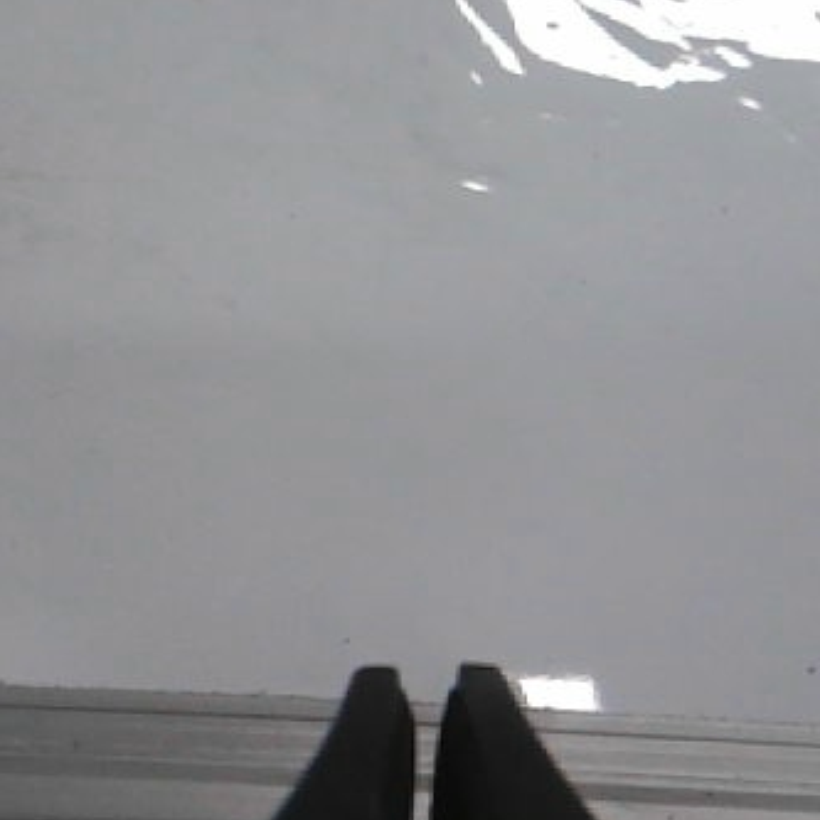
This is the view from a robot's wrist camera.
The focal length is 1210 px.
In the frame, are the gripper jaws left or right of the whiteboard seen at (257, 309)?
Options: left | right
right
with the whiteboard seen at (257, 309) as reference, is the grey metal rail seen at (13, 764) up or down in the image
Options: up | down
down
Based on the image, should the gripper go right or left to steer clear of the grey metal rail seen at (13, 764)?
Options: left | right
right
